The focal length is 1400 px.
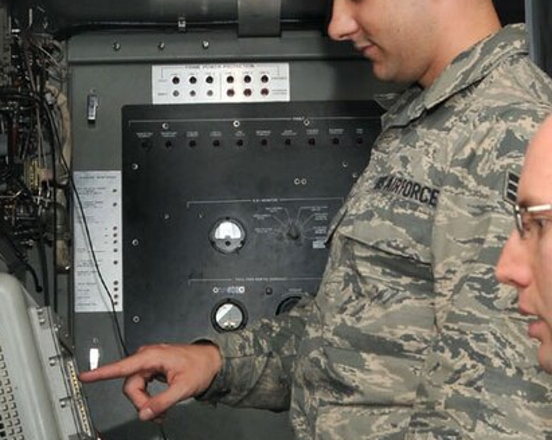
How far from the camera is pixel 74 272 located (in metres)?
4.01

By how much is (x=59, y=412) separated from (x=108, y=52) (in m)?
1.75

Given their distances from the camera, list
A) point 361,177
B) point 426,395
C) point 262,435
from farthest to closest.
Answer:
point 262,435
point 361,177
point 426,395

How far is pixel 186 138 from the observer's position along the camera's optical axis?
4050 mm

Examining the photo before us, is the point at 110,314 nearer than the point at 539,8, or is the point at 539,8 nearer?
the point at 539,8

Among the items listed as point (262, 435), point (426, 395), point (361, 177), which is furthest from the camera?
point (262, 435)

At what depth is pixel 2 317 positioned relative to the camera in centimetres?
259

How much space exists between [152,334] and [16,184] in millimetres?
612

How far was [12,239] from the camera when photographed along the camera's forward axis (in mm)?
3881

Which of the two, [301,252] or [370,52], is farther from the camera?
[301,252]

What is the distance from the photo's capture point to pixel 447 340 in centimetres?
238

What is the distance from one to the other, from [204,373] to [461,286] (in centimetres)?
82

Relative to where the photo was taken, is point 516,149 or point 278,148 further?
point 278,148

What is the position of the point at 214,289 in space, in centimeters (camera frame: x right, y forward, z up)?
(-17, 395, -19)

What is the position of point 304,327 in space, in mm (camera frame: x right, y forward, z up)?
(63, 3123, -241)

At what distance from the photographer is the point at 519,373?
2.30 m

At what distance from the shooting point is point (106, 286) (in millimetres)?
3983

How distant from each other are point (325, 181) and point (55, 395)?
5.08 ft

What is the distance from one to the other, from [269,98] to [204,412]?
0.93 meters

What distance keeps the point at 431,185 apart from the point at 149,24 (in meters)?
1.74

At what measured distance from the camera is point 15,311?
2592 millimetres

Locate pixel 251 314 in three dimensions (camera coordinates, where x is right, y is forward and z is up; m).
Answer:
(-0.07, 3.93, -0.27)

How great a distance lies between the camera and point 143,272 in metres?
3.97
